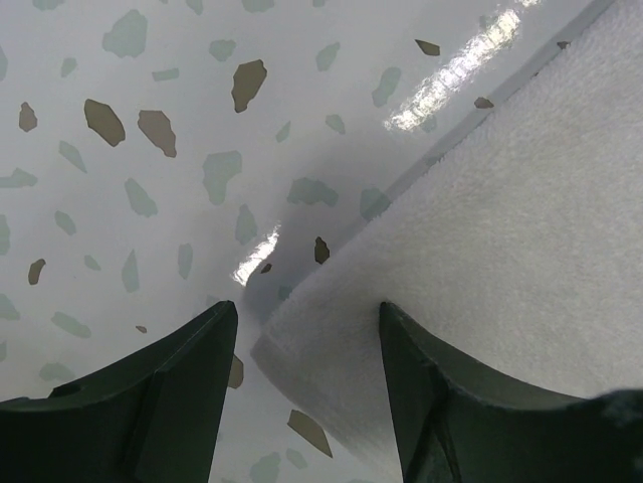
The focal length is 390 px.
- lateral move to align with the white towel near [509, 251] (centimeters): 7.2 to the right
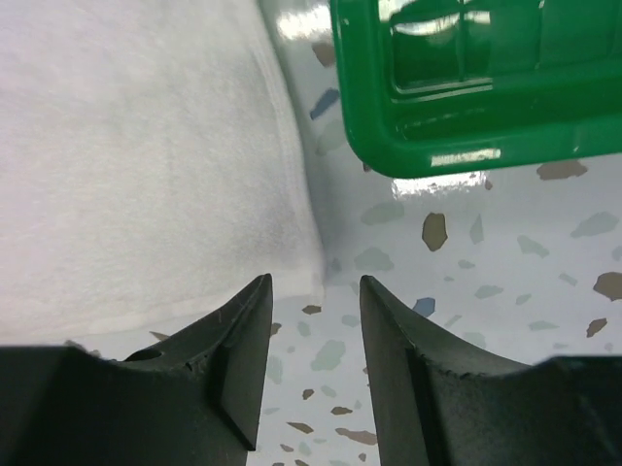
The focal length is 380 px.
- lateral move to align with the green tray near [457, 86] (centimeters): 5.8 to the right
